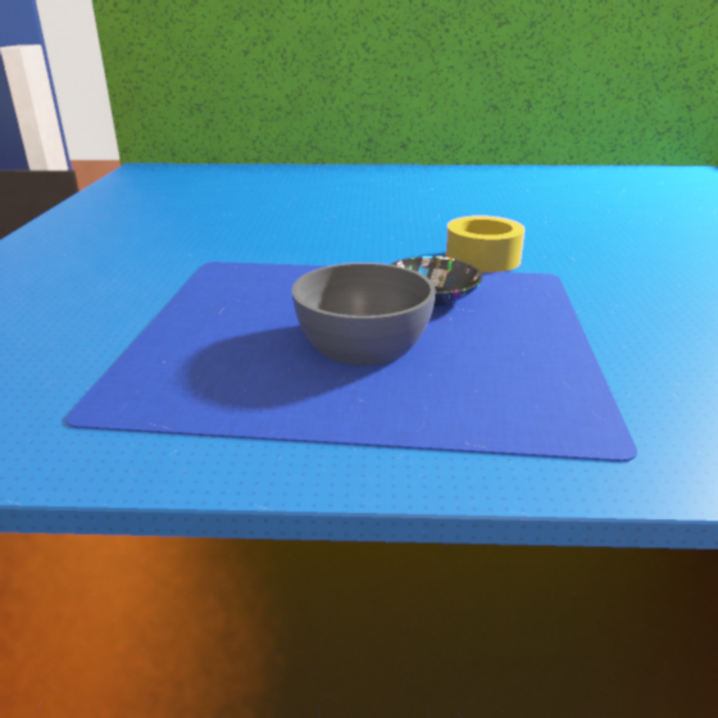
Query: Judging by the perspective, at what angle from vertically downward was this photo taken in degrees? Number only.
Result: 61
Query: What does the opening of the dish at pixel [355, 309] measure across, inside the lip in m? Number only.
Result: 0.140
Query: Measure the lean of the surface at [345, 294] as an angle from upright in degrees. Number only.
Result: 19
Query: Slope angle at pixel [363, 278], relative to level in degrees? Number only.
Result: 81
